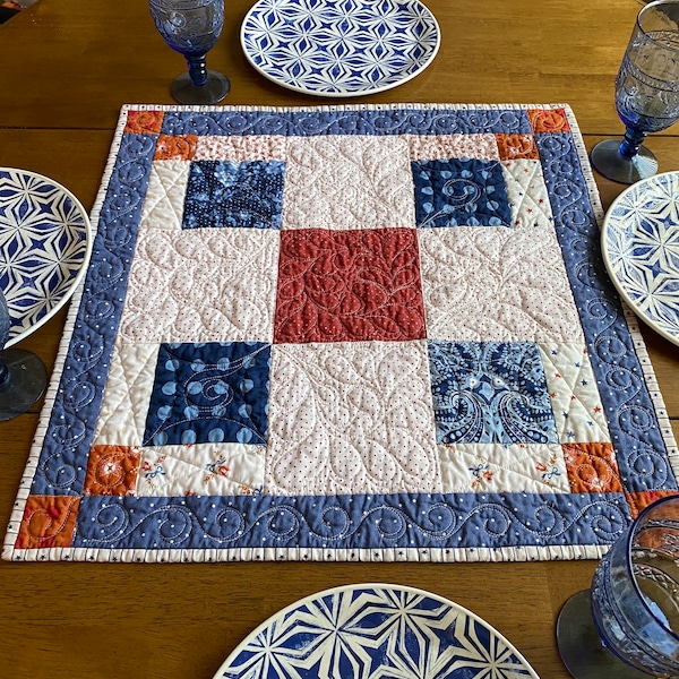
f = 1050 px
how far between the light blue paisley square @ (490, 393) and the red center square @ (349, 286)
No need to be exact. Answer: 19 centimeters
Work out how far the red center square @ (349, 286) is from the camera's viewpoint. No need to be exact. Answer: 108 centimeters
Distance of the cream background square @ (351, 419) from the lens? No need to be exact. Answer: 99 centimeters
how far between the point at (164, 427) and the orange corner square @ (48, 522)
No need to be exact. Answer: 13 centimeters
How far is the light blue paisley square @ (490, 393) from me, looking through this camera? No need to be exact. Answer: 100 centimeters
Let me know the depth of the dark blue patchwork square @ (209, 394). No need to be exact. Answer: 100 centimeters
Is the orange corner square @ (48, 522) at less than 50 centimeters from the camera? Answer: No
